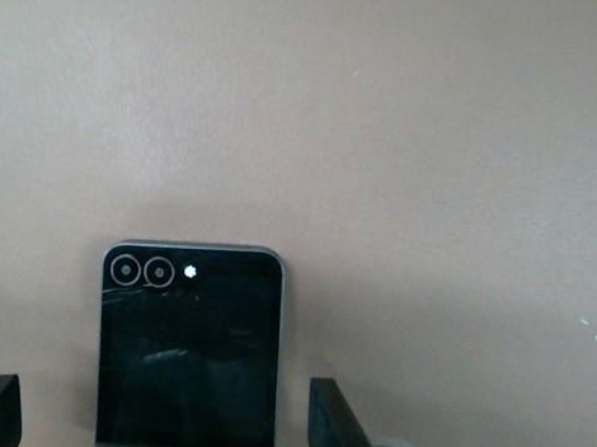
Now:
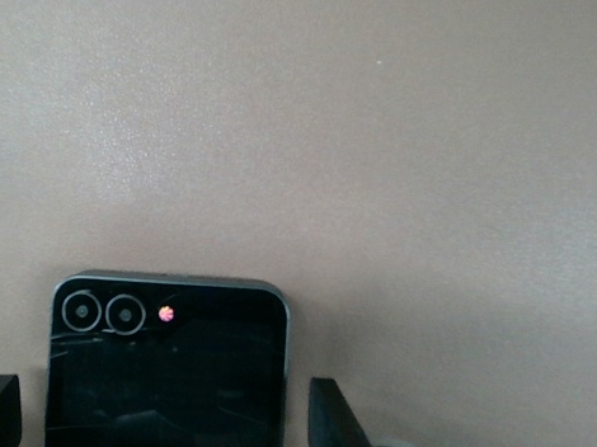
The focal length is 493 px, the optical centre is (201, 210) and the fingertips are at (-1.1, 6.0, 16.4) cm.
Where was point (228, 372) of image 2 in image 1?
[238, 318]
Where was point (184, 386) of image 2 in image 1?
[206, 328]
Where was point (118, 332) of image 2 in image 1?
[154, 285]
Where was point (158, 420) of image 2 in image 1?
[183, 355]
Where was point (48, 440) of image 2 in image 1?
[101, 371]
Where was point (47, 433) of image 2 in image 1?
[100, 366]
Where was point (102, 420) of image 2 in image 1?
[142, 355]
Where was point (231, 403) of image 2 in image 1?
[239, 338]
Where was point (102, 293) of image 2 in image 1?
[141, 256]
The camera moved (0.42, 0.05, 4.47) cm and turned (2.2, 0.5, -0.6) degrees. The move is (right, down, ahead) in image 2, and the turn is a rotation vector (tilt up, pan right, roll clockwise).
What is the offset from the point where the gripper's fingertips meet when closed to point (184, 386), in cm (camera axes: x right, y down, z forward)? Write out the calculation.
Match in image 1: (206, 328)
Lens distortion: small
Corrected for the turn = (206, 328) rotated by (-2.2, -0.5, 0.6) degrees = (200, 348)
Disparity in y = 348 - 386 = -38 px
Pixels from centre = 348 - 210 = 138 px
Depth = (focal length × move down - pixels from centre × move ahead) / disparity = (493 × 0.05 - 138 × 4.47) / (-38) = (24.65 - 616.86) / (-38) = -592.21 / (-38) = 15.6 cm
Right of the camera = (x - centre x) × depth / focal length = (184 - 201) × 15.6 / 493 = -0.5 cm
Down from the camera = (y - centre y) × depth / focal length = (386 - 210) × 15.6 / 493 = 5.6 cm
Offset = (right, down, depth) - fingertips = (-0.5, 5.6, 15.6) - (-1.1, 6.0, 16.4) = (0.6, -0.4, -0.8) cm
Between the fingers? yes
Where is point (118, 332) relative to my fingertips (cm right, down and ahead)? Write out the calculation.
Match in image 1: (154, 285)
Lens distortion: small
Corrected for the turn = (154, 285) rotated by (-2.2, -0.5, 0.6) degrees = (148, 304)
Disparity in x = 148 - 118 = 30 px
Pixels from centre = 148 - 201 = -53 px
Depth = (focal length × move right - pixels from centre × move ahead) / disparity = (493 × 0.42 - (-53) × 4.47) / 30 = (207.06 - (-236.91)) / 30 = 443.97 / 30 = 14.8 cm
Right of the camera = (x - centre x) × depth / focal length = (118 - 201) × 14.8 / 493 = -2.5 cm
Down from the camera = (y - centre y) × depth / focal length = (332 - 210) × 14.8 / 493 = 3.7 cm
Offset = (right, down, depth) - fingertips = (-2.5, 3.7, 14.8) - (-1.1, 6.0, 16.4) = (-1.4, -2.3, -1.6) cm
Between the fingers? no
